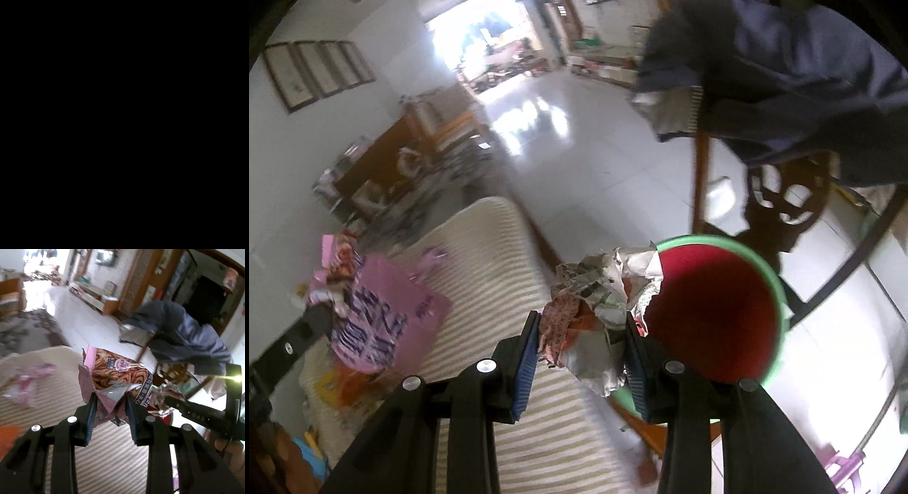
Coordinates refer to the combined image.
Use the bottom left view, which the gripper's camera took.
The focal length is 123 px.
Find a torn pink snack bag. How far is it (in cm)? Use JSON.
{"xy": [111, 377], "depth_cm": 12.9}
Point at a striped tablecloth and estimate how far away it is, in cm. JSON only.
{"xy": [57, 383], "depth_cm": 29.3}
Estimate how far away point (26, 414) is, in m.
0.209
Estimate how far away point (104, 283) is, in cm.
261.9
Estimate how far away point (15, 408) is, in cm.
20.5
